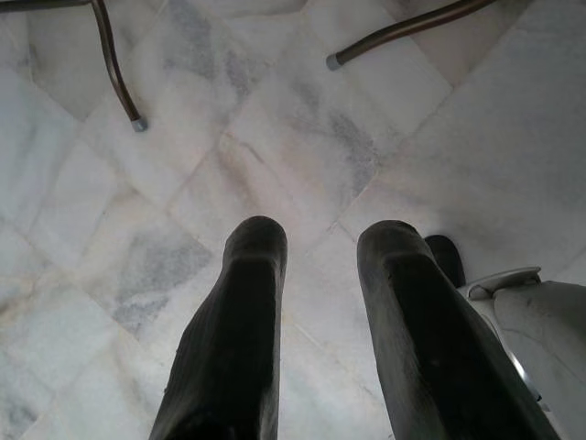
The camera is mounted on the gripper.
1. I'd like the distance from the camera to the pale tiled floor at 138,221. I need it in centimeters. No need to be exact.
The pale tiled floor at 138,221 sits 73 centimeters from the camera.
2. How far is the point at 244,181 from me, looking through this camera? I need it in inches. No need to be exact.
Relative to the camera, the point at 244,181 sits at a depth of 27 inches.
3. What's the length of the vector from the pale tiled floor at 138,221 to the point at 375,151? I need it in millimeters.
The point at 375,151 lies at a distance from the pale tiled floor at 138,221 of about 466 millimeters.
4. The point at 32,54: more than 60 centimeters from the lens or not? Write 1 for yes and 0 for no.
1
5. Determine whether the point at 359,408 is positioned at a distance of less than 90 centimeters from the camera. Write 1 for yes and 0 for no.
1
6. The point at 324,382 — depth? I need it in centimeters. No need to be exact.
The point at 324,382 is at a depth of 66 centimeters.
